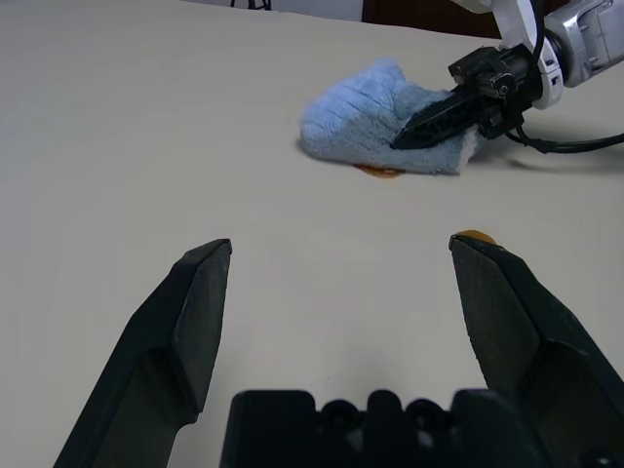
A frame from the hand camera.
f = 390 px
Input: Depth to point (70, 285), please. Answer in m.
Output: ~0.24 m
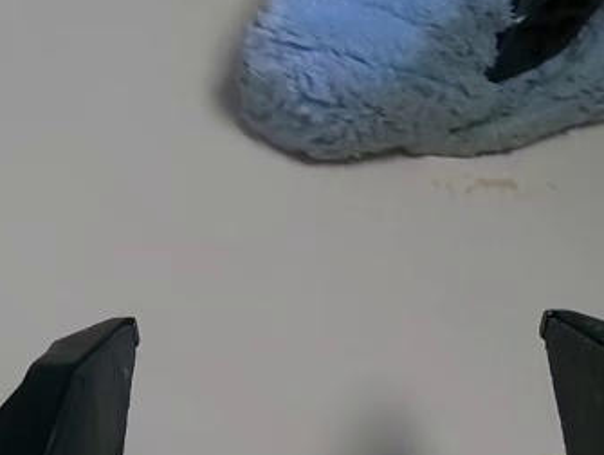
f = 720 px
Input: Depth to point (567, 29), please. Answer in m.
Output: ~0.25 m
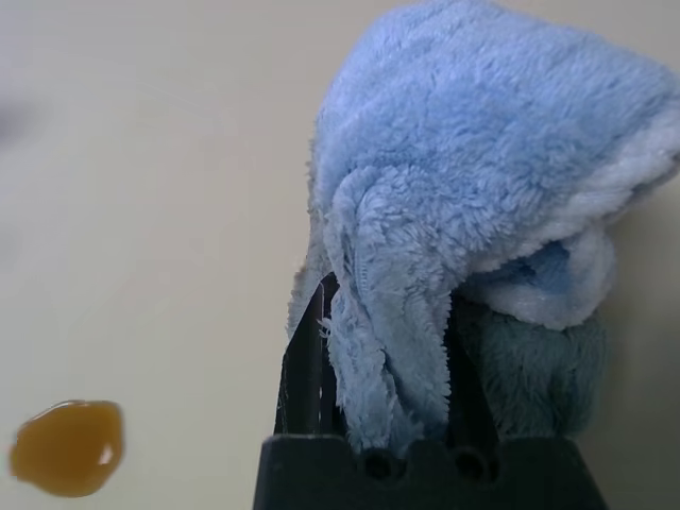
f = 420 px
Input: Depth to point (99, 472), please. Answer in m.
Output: ~0.14 m
